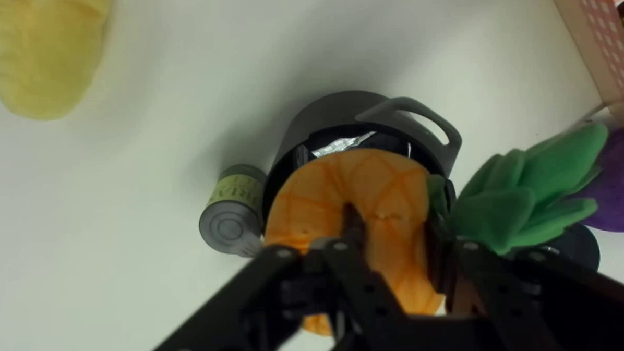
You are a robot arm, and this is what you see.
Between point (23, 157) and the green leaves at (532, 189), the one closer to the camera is the green leaves at (532, 189).
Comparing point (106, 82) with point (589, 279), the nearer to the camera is point (589, 279).
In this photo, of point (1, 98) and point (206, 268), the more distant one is point (206, 268).
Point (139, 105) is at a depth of 11.6 inches.
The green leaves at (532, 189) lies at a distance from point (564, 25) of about 7.6 inches.
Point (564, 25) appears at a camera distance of 10.5 inches.
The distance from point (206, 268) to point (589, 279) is 12.5 inches.
